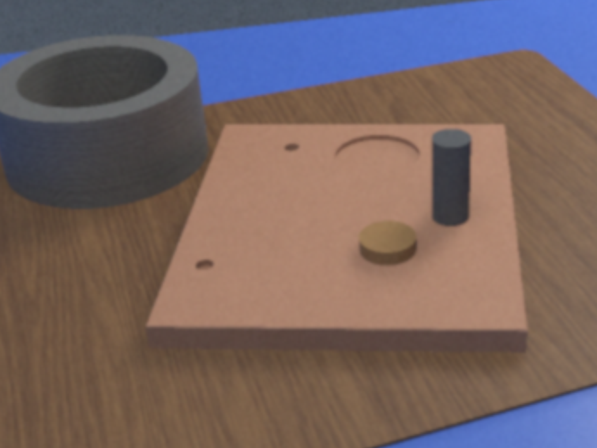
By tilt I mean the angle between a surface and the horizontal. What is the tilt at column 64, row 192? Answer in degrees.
90°
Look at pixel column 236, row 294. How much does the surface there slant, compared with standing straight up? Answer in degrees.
90°
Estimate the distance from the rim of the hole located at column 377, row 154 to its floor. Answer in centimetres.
0.3 centimetres
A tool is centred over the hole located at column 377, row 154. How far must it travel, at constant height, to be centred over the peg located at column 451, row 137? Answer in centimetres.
6.9 centimetres
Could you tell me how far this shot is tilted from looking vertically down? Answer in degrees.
58°
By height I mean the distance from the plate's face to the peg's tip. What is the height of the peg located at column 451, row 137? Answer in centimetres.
4.1 centimetres
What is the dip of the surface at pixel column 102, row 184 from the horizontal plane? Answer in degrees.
90°
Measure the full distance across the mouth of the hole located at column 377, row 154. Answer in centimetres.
4.4 centimetres
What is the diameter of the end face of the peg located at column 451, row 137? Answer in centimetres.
1.8 centimetres
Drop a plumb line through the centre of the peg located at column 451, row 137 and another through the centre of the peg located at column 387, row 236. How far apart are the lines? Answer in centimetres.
3.9 centimetres
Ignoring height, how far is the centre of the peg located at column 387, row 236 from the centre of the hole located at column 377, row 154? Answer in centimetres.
8.7 centimetres
